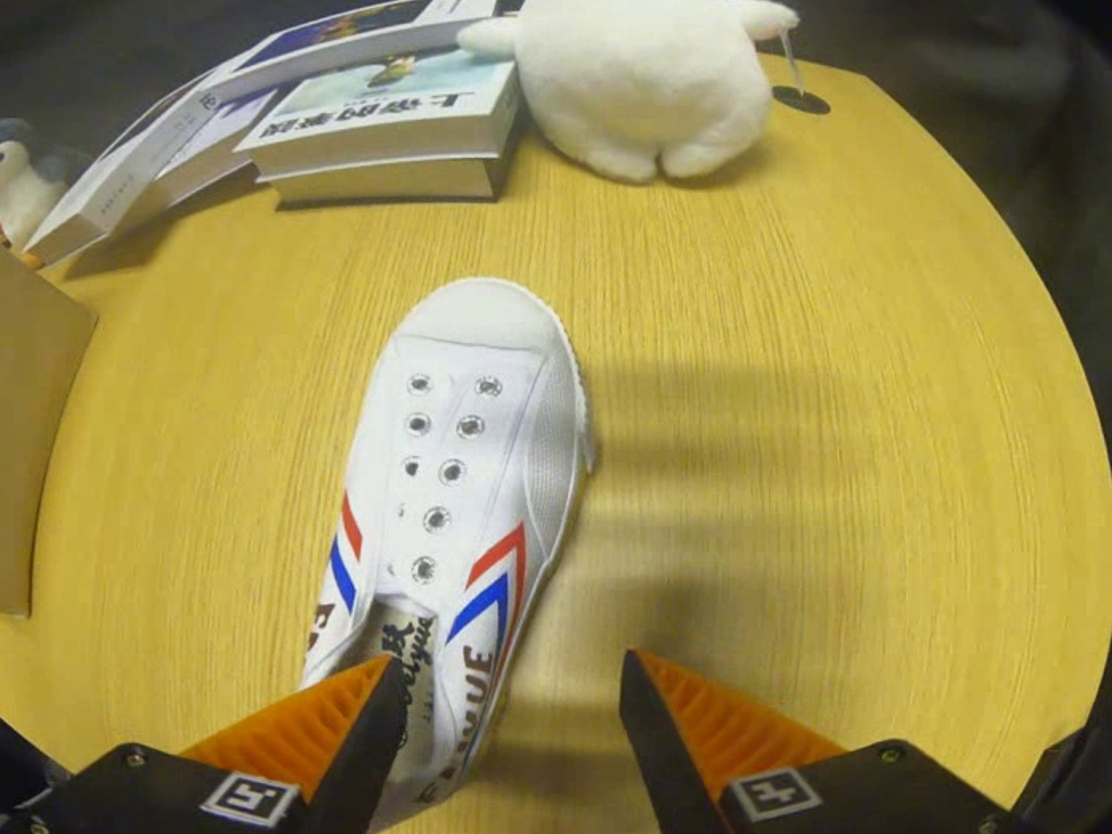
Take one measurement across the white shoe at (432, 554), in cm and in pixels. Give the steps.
True size ≈ 7.7 cm
Opposite edges: (336, 523), (543, 590)
Size in the image = √((543 - 336)² + (590 - 523)²) = 218 px
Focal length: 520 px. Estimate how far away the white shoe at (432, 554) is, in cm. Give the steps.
Distance from the camera = focal length · true size / size in the image = 520 · 7.7 / 218 = 18.4 cm
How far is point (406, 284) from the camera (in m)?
0.27
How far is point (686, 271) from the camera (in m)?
0.25
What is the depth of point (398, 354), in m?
0.19
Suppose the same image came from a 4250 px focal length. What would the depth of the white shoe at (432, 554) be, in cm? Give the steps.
Distance from the camera = focal length · true size / size in the image = 4250 · 7.7 / 218 = 150.1 cm
